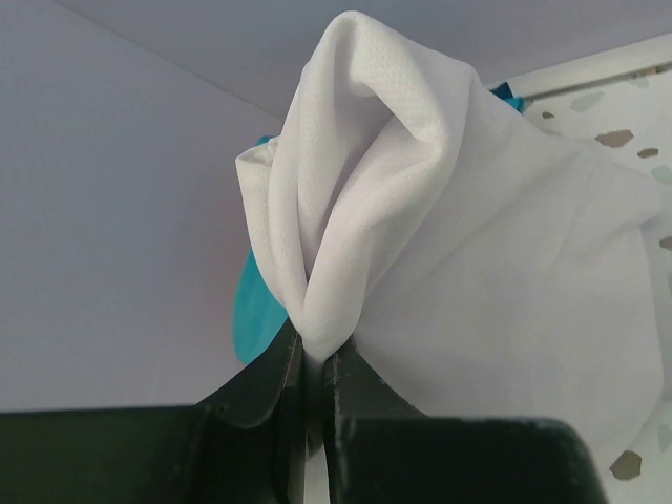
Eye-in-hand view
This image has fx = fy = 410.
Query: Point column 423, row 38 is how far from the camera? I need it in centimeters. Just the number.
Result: 32
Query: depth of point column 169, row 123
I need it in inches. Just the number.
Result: 17
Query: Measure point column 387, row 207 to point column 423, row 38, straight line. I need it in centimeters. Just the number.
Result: 28
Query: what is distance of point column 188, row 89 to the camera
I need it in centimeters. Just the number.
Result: 44
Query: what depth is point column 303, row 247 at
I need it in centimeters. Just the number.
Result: 11
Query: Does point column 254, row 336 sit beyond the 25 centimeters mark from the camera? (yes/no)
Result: yes
